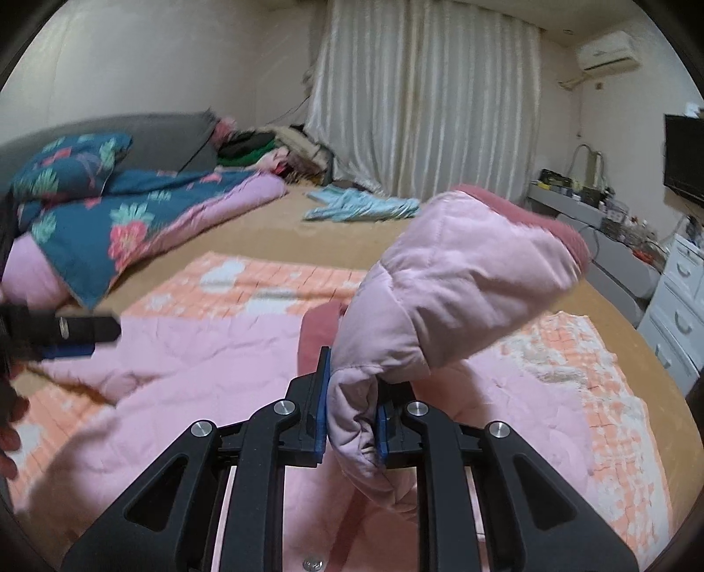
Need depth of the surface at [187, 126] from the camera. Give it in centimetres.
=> 138.4
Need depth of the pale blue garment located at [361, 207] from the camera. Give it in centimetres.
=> 102.5
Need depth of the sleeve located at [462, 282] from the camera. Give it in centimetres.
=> 8.5
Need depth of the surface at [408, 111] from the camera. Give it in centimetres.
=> 205.2
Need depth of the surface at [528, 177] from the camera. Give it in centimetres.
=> 209.9
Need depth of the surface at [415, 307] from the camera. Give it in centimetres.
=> 8.5
